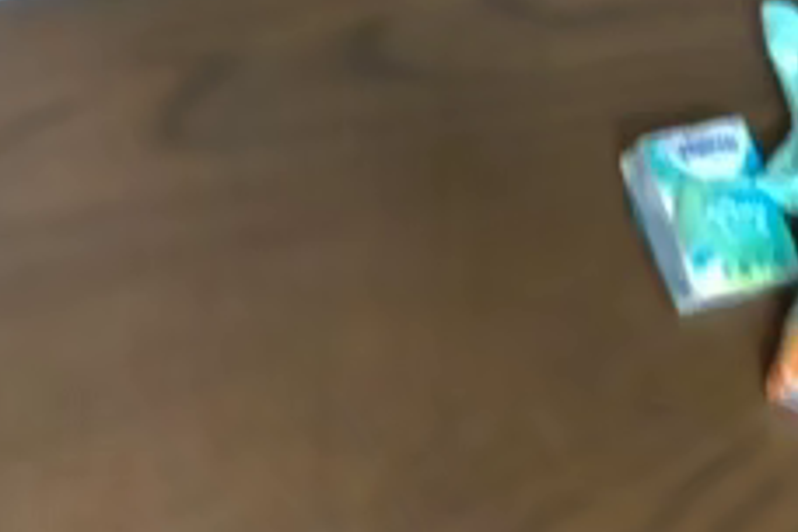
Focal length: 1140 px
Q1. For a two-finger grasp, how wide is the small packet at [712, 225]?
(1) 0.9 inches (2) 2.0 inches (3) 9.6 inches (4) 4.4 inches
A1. (2)

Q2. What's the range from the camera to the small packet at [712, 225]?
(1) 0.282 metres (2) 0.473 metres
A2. (2)

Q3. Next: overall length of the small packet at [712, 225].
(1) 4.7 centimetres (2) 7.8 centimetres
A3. (2)

